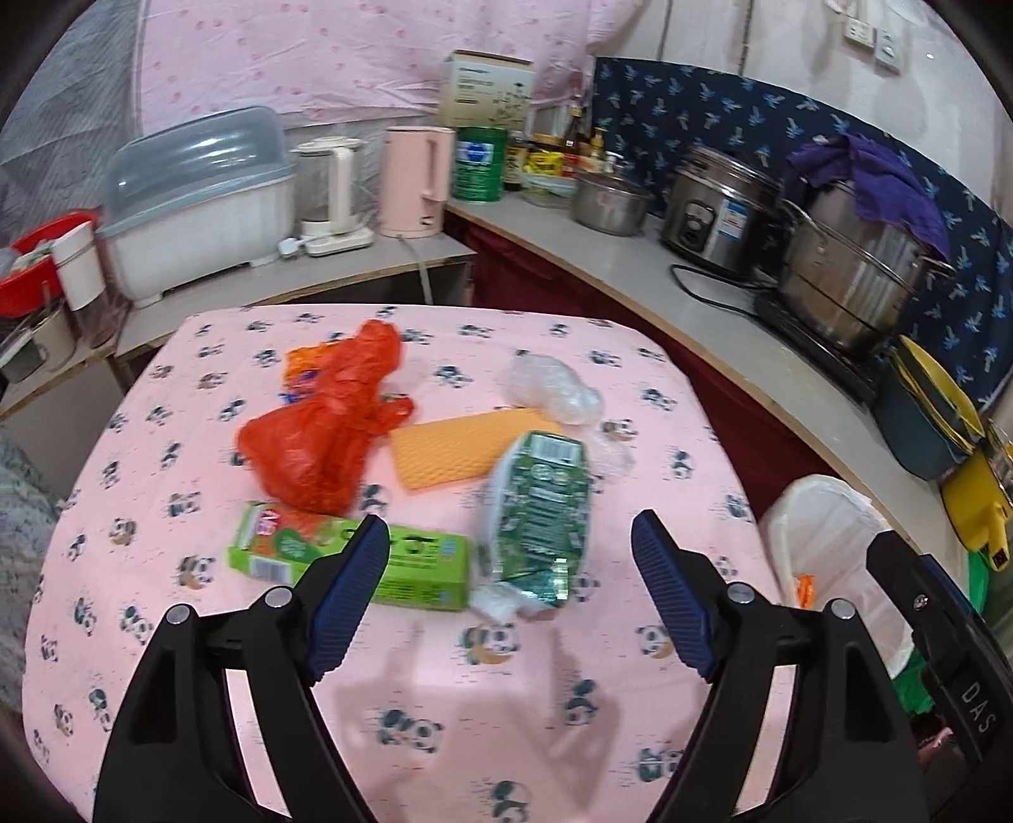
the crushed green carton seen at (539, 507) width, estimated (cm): 7.2
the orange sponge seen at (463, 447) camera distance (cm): 30.1
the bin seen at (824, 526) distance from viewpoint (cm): 35.5
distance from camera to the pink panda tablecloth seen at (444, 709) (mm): 174
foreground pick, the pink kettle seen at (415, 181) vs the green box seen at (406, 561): green box
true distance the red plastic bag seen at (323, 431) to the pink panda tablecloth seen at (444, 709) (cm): 19.5
